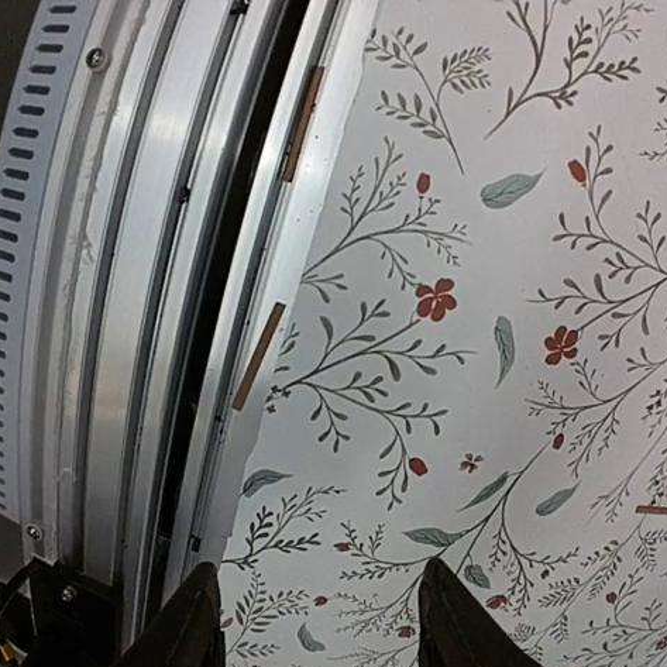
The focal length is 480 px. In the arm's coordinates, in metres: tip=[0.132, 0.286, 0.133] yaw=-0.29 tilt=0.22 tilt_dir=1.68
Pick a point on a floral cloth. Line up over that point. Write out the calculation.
Floral cloth: at (526, 295)
Going straight down, the gripper lands at: (340, 391)
Gap right in the picture ≈ 0.082 m
Gap up in the picture ≈ 0.044 m
Picture right, in the arm's axes = (cos(yaw), sin(yaw)) = (cos(-0.29), sin(-0.29)) = (0.958, -0.286)
Picture up, in the arm's axes = (-sin(yaw), cos(yaw)) = (0.286, 0.958)
Move = gap right * picture right + gap up * picture up = 0.082 * (0.958, -0.286) + 0.044 * (0.286, 0.958) = (0.091, 0.019) m
Goal = tip + move = (0.132, 0.286) + (0.091, 0.019) = (0.223, 0.305) m
Distance to move = sqrt(0.091^2 + 0.019^2) = 0.093 m
Lined up already (within 0.02 m)? 0.093 >= 0.02, so no
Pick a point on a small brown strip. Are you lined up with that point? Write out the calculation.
Small brown strip: at (278, 309)
Going straight down, the gripper lands at: (340, 391)
Gap right in the picture ≈ -0.027 m
Gap up in the picture ≈ 0.037 m
Picture right, in the arm's axes = (cos(yaw), sin(yaw)) = (cos(-0.29), sin(-0.29)) = (0.958, -0.286)
Picture up, in the arm's axes = (-sin(yaw), cos(yaw)) = (0.286, 0.958)
Move = gap right * picture right + gap up * picture up = -0.027 * (0.958, -0.286) + 0.037 * (0.286, 0.958) = (-0.015, 0.043) m
Goal = tip + move = (0.132, 0.286) + (-0.015, 0.043) = (0.117, 0.329) m
Distance to move = sqrt((-0.015)^2 + 0.043^2) = 0.046 m
Lined up (within 0.02 m)? 0.046 >= 0.02, so no
